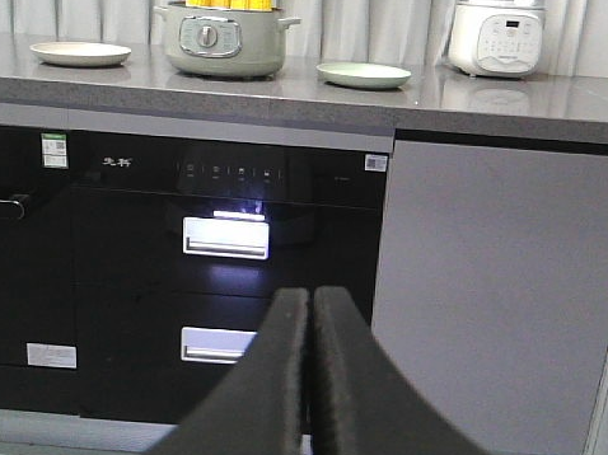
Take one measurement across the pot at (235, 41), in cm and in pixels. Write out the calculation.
True span ~ 23.5 cm
Edges: (165, 36), (284, 45)
Apparent span = sqrt((284 - 165)**2 + (45 - 36)**2) = 119 px
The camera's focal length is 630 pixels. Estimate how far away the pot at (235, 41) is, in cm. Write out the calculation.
Depth = focal length * true span / apparent span = 630 * 23.5 / 119 = 124.4 cm
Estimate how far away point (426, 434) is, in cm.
7.2
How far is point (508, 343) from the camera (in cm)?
128.3
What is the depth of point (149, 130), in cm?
114.3
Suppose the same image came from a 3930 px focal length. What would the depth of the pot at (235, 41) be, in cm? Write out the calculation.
Depth = focal length * true span / apparent span = 3930 * 23.5 / 119 = 776.1 cm
